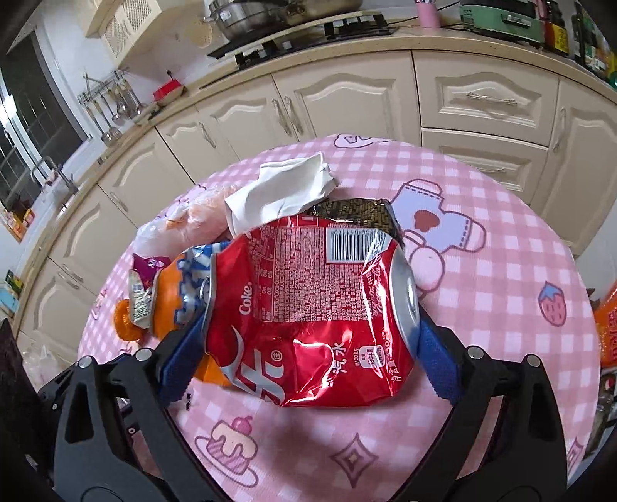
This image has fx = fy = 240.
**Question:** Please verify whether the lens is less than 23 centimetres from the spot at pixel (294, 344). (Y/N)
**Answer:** Y.

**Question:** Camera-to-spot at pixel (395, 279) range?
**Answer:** 9.7 centimetres.

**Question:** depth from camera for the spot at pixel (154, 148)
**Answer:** 100.2 centimetres.

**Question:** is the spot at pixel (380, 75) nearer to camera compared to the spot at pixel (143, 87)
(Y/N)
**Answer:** Y.

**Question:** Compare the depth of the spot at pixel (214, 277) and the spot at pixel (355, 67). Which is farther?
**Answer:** The spot at pixel (355, 67).

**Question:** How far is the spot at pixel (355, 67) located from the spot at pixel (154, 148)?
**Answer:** 107.6 centimetres.

